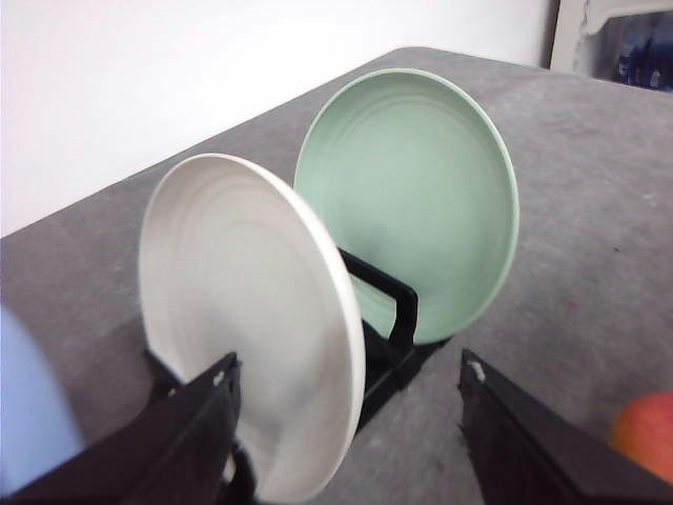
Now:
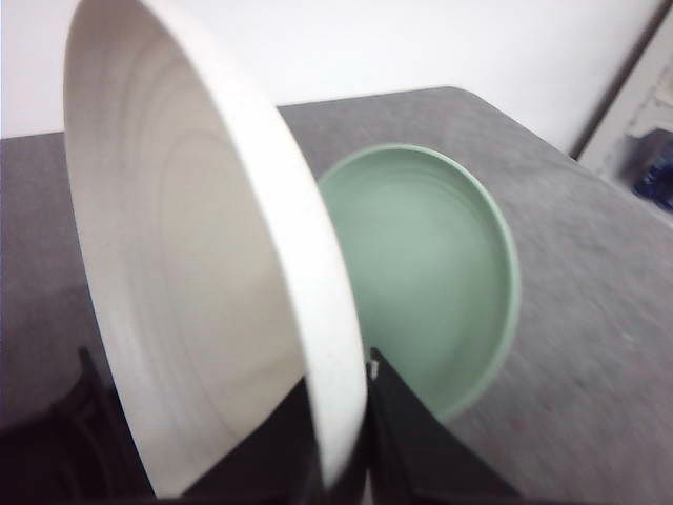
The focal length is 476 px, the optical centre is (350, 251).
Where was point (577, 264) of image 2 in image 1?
[576, 152]
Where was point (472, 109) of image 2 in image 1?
[427, 59]
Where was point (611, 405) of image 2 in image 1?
[653, 257]
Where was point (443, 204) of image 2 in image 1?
[421, 116]
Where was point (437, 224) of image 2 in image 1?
[423, 137]
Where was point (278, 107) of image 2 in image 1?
[248, 120]
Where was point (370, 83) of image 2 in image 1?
[324, 69]
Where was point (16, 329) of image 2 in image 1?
[85, 375]
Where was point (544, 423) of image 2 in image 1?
[594, 293]
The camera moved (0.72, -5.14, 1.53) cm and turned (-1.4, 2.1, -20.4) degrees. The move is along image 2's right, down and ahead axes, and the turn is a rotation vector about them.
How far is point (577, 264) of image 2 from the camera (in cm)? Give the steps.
Match in image 1: (576, 152)
Lens distortion: small
Without the rotation = (576, 152) rotated by (1.4, -2.1, 20.4) degrees = (578, 223)
Shift in y = 223 - 264 = -41 px
Pixels from centre = 223 - 251 = -28 px
Depth = (focal length * move down - pixels from centre * move ahead) / shift = (476 * (-5.14) - (-28) * 1.53) / (-41) = (-2446.64 - (-42.84)) / (-41) = -2403.8 / (-41) = 58.6 cm
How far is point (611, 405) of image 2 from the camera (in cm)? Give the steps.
Match in image 1: (653, 257)
Lens distortion: small
Without the rotation = (653, 257) rotated by (1.4, -2.1, 20.4) degrees = (610, 345)
Shift in y = 345 - 405 = -60 px
Pixels from centre = 345 - 251 = 94 px
Depth = (focal length * move down - pixels from centre * move ahead) / shift = (476 * (-5.14) - 94 * 1.53) / (-60) = (-2446.64 - 143.82) / (-60) = -2590.46 / (-60) = 43.2 cm
